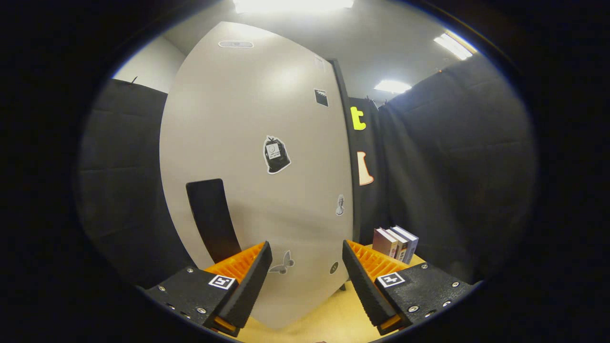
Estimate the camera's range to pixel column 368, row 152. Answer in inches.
~48.5 in.

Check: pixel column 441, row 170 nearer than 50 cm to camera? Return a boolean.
False

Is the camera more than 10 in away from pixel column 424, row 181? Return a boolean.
True

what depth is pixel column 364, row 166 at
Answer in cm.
~121.2 cm.

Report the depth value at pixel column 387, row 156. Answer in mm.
~1186 mm.

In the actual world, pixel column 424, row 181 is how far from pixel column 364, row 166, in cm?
~51.2 cm.

